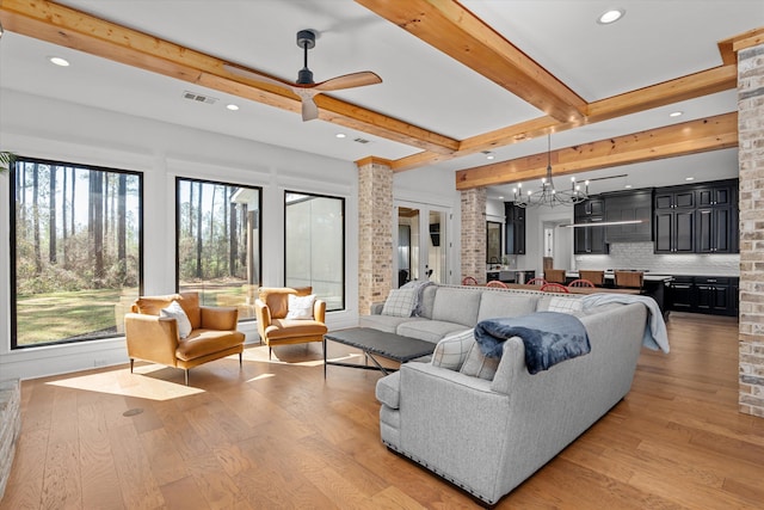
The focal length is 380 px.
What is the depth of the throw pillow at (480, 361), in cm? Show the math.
Endpoints: (476, 343), (461, 373)
Actual size ≈ 18.9 cm
Size in the image = sqrt((476 - 461)^2 + (373 - 343)^2) = 34 px
Depth = focal length * actual size / size in the image = 380 * 18.9 / 34 = 211.2 cm
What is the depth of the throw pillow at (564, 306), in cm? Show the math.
Endpoints: (549, 302), (581, 306)
Actual size ≈ 31.0 cm
Size in the image = sqrt((581 - 549)^2 + (306 - 302)^2) = 32 px
Depth = focal length * actual size / size in the image = 380 * 31.0 / 32 = 368.1 cm
